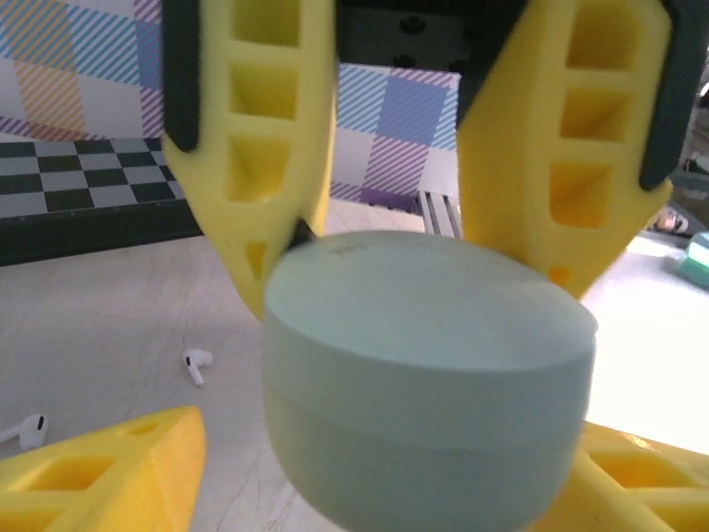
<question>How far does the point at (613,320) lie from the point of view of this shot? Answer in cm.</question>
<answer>53 centimetres.</answer>
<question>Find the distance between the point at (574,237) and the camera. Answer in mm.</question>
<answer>70 millimetres.</answer>
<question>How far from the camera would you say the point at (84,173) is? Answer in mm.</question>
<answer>473 millimetres.</answer>
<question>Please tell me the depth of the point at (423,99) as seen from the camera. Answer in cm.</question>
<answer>63 centimetres.</answer>
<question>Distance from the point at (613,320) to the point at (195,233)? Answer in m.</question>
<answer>0.51 metres.</answer>
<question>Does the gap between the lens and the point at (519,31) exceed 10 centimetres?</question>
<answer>No.</answer>
